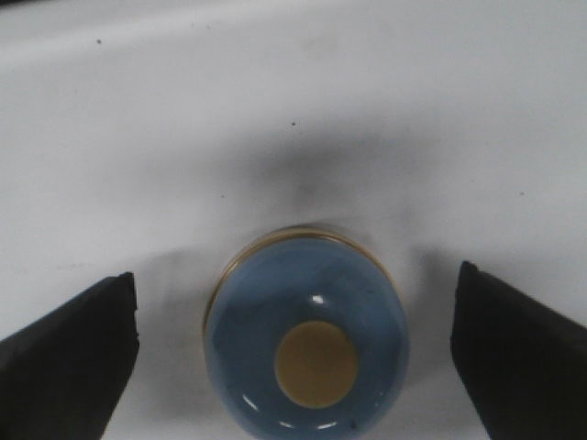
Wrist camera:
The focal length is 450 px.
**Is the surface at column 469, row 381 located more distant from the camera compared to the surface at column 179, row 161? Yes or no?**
no

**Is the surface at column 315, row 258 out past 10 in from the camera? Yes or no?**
no

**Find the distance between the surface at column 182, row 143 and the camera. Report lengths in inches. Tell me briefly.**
6.3 in.

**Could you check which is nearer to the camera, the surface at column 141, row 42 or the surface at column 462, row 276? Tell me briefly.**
The surface at column 462, row 276 is the nearer one.

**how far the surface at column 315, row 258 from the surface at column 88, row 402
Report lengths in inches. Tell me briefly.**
I get 2.6 in.

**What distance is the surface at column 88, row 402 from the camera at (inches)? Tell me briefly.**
About 3.3 in from the camera.

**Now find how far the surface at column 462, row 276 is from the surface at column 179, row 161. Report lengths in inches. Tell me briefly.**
4.0 in or so.

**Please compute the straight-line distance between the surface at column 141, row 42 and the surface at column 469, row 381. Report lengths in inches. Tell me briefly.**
Estimated: 5.8 in.

